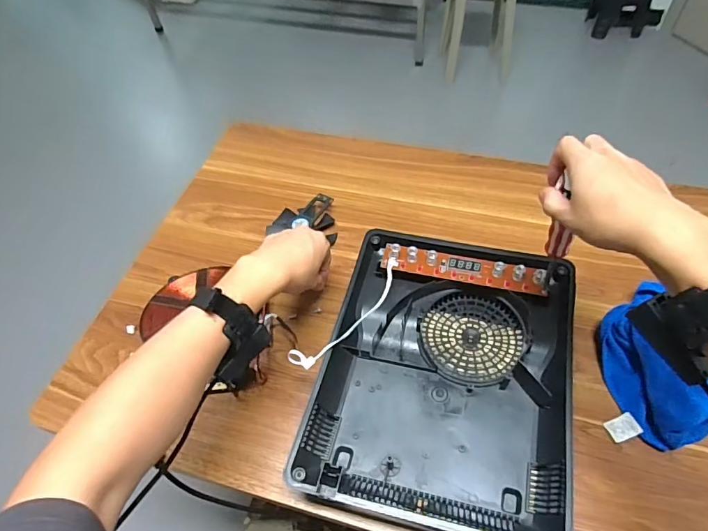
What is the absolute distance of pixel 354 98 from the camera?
2546mm

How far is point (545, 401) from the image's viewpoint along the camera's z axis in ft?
1.61

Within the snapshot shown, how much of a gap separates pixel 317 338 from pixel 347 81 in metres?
2.23

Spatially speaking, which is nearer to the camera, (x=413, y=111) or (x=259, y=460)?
(x=259, y=460)

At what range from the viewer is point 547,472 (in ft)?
1.50

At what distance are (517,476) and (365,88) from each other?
7.795 ft

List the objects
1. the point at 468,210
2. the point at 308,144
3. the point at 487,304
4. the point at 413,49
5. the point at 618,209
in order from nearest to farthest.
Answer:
the point at 618,209
the point at 487,304
the point at 468,210
the point at 308,144
the point at 413,49

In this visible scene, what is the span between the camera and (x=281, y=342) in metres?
0.59

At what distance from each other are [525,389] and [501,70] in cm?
215.3

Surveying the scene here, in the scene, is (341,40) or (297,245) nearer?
(297,245)

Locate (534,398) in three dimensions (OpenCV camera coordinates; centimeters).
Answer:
(20.5, 15.1, 49.9)

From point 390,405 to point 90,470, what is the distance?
30.4 cm

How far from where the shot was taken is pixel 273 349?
58.8cm

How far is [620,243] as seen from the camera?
0.34 m

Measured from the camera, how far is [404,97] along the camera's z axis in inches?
98.80

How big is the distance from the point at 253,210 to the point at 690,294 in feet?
1.99

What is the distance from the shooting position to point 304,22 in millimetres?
2554

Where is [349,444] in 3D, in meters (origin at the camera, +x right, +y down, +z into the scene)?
(-0.005, 0.198, 0.488)

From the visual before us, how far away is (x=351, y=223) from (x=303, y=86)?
2.14 meters

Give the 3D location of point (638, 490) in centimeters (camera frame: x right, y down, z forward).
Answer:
(29.8, 23.6, 44.8)

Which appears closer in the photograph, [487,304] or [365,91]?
[487,304]

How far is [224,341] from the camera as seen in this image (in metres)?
0.41

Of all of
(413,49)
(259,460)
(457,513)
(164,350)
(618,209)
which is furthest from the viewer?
(413,49)
